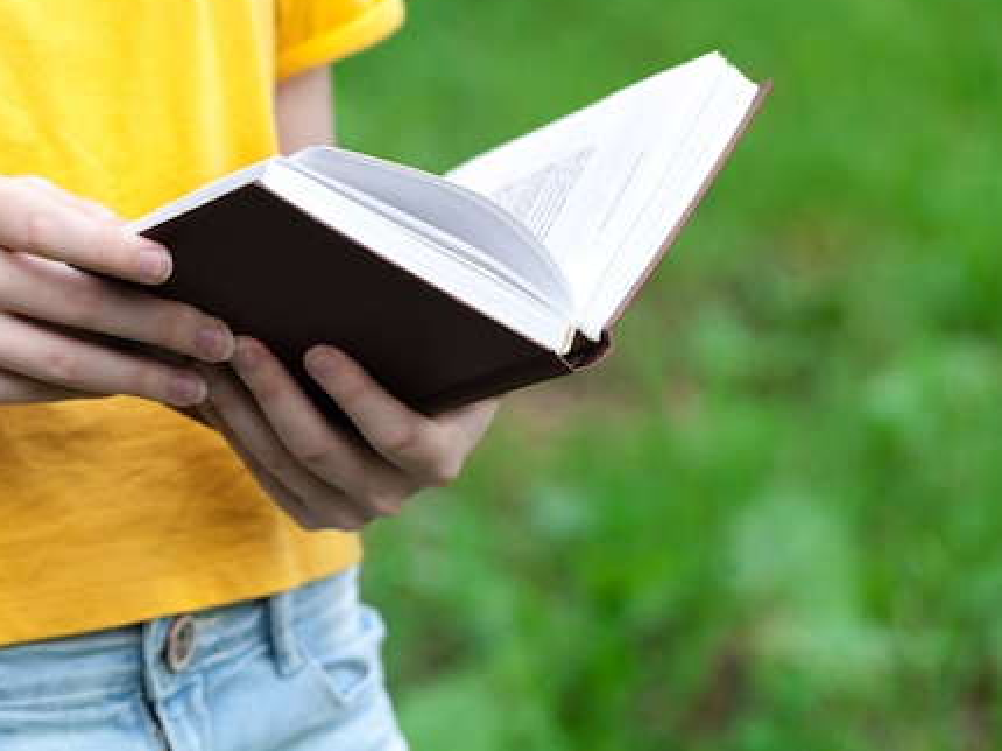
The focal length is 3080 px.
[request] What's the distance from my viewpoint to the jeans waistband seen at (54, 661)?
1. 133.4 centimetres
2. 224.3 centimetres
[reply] 1
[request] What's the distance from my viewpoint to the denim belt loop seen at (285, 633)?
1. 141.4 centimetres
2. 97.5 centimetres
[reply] 1
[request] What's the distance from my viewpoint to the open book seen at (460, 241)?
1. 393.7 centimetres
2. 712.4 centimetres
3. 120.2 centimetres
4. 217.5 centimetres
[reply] 3
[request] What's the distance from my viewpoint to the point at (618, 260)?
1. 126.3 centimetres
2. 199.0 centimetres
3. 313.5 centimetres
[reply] 1
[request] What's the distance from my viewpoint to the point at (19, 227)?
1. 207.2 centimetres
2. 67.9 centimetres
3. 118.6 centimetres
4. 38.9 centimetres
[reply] 3
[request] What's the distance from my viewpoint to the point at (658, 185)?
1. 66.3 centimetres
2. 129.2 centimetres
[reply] 2
